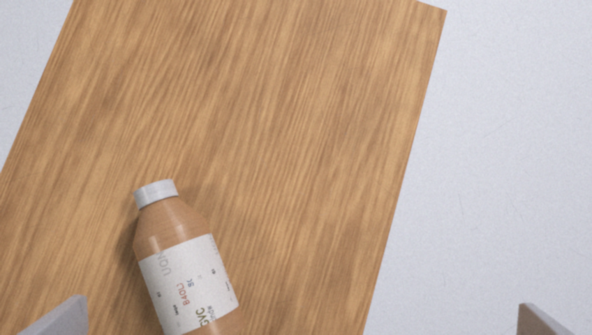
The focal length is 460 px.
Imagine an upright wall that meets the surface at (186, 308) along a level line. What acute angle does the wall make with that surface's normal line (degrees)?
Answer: 5°
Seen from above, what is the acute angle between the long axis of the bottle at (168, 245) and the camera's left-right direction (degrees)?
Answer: 67°
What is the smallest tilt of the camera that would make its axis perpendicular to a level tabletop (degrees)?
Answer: 10°
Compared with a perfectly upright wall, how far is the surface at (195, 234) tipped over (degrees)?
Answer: 47°
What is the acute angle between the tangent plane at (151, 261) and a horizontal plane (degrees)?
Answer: 31°
